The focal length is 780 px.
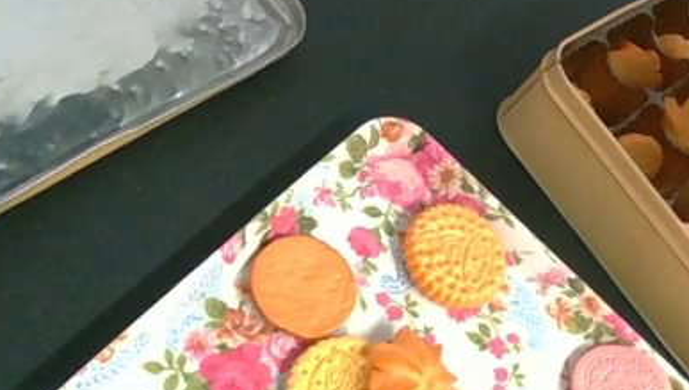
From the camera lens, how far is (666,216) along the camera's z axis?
33.5cm

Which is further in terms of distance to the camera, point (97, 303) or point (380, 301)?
point (380, 301)

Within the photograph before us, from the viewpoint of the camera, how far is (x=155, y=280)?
0.303 meters

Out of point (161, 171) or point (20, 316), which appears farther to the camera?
point (161, 171)

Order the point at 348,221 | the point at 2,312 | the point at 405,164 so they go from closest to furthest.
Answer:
the point at 2,312
the point at 348,221
the point at 405,164

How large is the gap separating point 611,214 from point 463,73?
0.106 meters

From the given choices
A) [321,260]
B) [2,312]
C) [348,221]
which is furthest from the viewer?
[348,221]

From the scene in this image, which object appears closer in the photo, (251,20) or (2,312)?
(2,312)

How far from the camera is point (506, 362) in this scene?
33.2cm

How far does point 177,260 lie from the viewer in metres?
0.309

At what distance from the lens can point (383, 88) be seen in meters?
0.379

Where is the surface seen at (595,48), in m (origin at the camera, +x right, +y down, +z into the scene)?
(0.126, -0.073, 0.376)

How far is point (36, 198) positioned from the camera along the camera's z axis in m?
0.302

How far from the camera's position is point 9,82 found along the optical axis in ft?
1.031

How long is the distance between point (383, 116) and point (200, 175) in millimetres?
94

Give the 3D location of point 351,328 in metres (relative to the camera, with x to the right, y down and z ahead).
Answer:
(0.004, 0.054, 0.317)

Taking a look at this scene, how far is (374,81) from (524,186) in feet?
0.299

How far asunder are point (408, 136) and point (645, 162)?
12.0 cm

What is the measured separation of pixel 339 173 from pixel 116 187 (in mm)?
92

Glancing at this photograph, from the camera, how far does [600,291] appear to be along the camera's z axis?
0.371 meters

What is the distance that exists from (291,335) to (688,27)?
281mm

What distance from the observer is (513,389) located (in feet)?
1.078

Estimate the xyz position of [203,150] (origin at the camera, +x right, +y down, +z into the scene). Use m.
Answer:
(-0.058, -0.019, 0.333)
